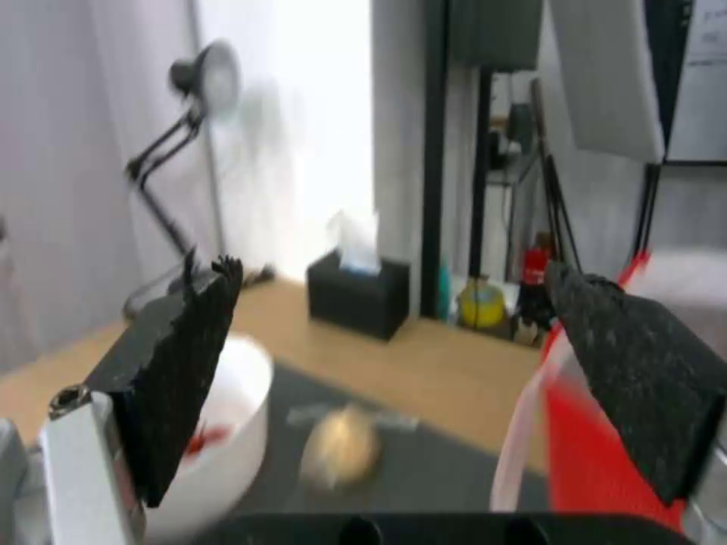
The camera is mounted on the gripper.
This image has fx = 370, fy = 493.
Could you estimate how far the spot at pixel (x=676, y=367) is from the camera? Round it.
3 in
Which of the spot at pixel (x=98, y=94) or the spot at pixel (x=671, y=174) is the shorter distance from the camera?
the spot at pixel (x=98, y=94)
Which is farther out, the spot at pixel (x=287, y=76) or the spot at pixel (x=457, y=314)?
the spot at pixel (x=457, y=314)
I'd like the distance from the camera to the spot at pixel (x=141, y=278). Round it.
51 in
